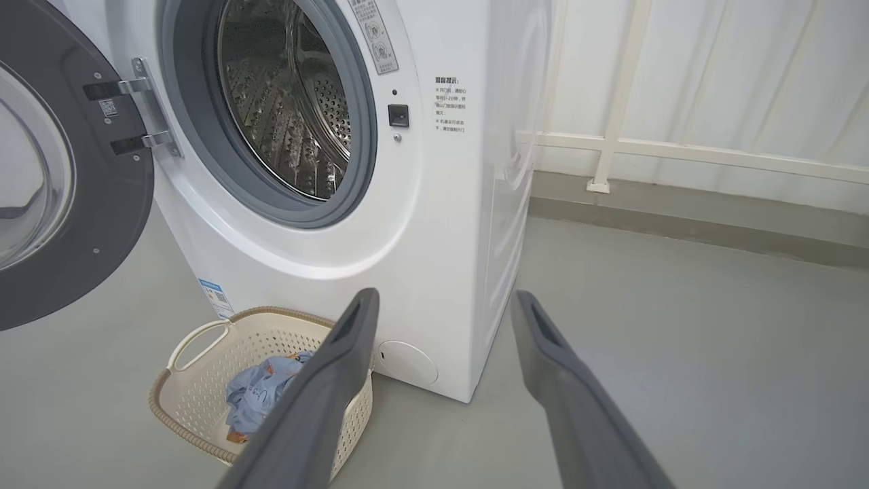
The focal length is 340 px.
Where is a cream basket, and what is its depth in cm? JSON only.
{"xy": [267, 331], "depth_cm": 59.6}
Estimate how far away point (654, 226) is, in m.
1.005
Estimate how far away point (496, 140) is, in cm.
35.6
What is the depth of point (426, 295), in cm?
44.3
